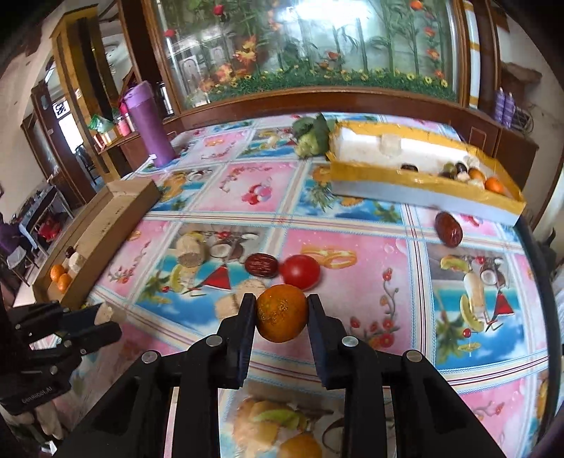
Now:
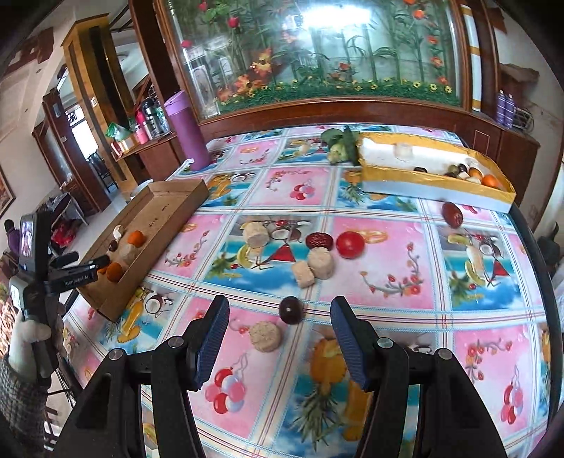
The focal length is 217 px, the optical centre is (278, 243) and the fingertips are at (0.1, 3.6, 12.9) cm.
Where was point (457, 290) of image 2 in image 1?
[445, 339]
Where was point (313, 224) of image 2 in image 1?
[261, 238]
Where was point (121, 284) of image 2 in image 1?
[66, 298]
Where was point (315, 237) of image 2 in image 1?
[255, 259]
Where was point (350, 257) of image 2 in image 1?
[299, 290]
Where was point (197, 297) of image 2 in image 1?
[128, 323]
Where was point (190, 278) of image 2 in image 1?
[125, 298]
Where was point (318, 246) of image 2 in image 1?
[258, 272]
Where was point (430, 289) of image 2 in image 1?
[408, 339]
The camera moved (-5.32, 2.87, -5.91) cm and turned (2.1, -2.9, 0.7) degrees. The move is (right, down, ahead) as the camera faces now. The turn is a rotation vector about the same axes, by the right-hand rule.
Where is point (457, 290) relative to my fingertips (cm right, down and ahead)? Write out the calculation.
In image 1: (445, 339)
Lens distortion: too large to triangulate
Depth: about 17.1 cm
Right of the camera: about 19.3 cm
Down from the camera: about 5.1 cm
Offset = (right, down, depth) - fingertips = (19.3, 5.1, 17.1) - (0.1, 3.6, 12.9) = (19.2, 1.5, 4.2) cm
Between the fingers? no
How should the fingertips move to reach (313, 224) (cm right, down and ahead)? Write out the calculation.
In image 1: (261, 238)
Lens distortion: small
Without the rotation = (261, 238) rotated by (-2.1, 2.9, -0.7) degrees = (272, 246)
Shift in x = 272 - 313 = -41 px
Pixels from centre = 272 - 278 = -6 px
Depth = (focal length * move right - pixels from centre * move ahead) / shift = (217 * (-5.32) - (-6) * (-5.91)) / (-41) = (-1154.44 - 35.46) / (-41) = -1189.9 / (-41) = 29.0 cm
Right of the camera = (x - centre x) * depth / focal length = (313 - 278) * 29.0 / 217 = 4.7 cm
Down from the camera = (y - centre y) * depth / focal length = (224 - 243) * 29.0 / 217 = -2.5 cm
Offset = (right, down, depth) - fingertips = (4.7, -2.5, 29.0) - (0.1, 3.6, 12.9) = (4.6, -6.1, 16.1) cm
Between the fingers? no
